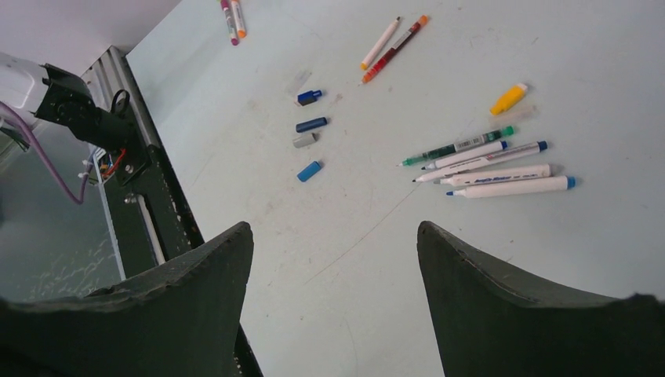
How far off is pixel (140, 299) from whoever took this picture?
Around 7.1 cm
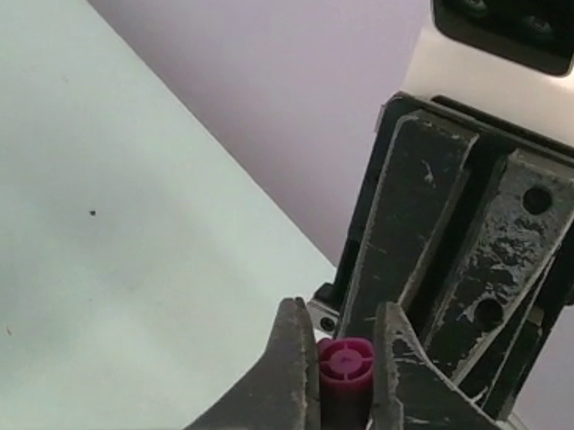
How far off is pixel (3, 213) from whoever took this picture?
Around 45.2 cm
